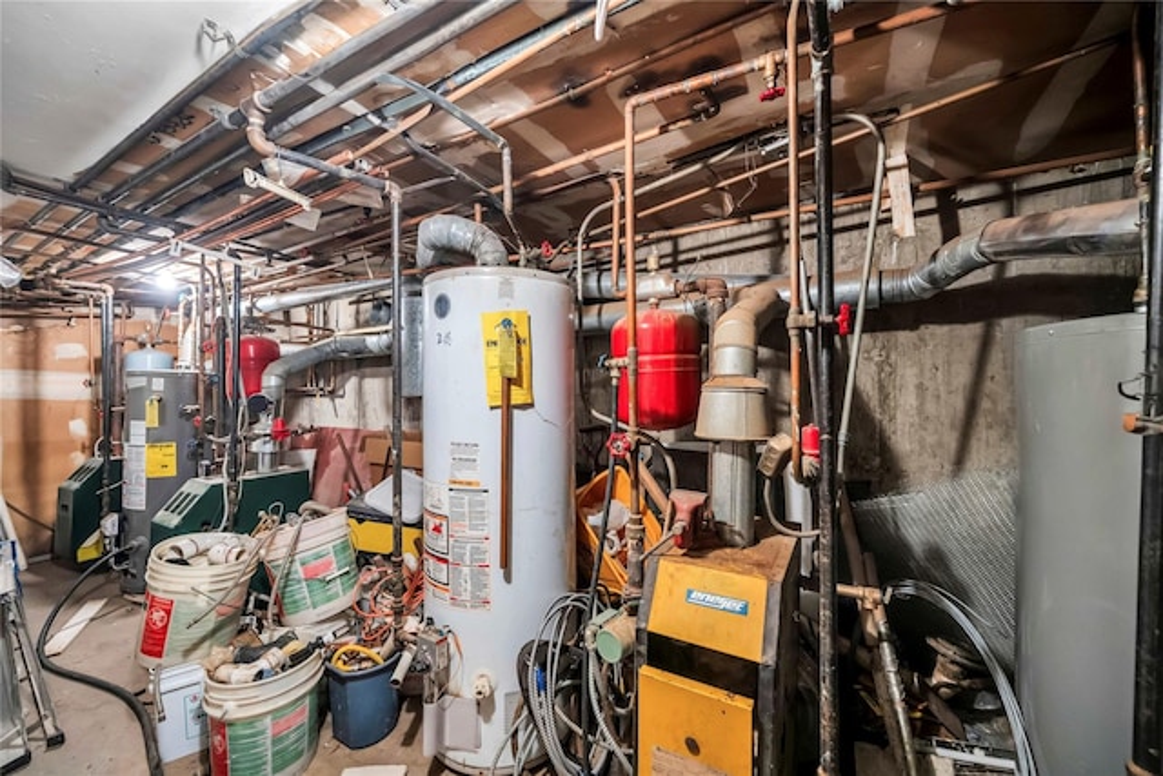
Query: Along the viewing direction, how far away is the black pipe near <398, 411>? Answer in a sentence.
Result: The camera depth at the black pipe near <398, 411> is 1.79 metres.
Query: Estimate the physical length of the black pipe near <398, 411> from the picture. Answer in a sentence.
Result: The real-world length of the black pipe near <398, 411> comes to approximately 1.42 metres.
